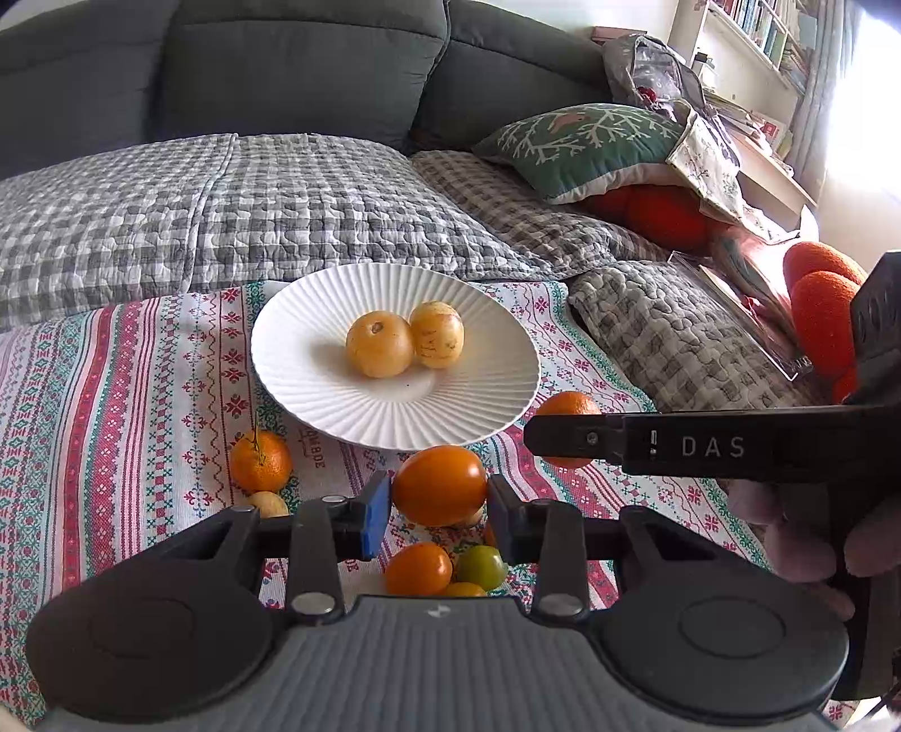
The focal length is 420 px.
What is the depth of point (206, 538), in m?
0.081
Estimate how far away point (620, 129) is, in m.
0.498
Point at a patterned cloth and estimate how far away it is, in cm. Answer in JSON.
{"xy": [126, 405], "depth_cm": 24.4}
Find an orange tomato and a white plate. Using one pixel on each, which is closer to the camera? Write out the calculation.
Orange tomato: at (439, 486), depth ≈ 14.5 cm
White plate: at (423, 407), depth ≈ 29.7 cm
Depths: 14.5 < 29.7
Closer: orange tomato
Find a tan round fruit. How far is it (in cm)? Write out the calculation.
Location: (380, 339)
Edge pixels: (346, 344), (413, 344)
Span in the image = 413 - 346 = 67 px
True span ≈ 4.9 cm
Distance from the camera = focal length · true span / span in the image = 420 · 4.9 / 67 = 30.7 cm
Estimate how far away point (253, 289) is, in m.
0.348
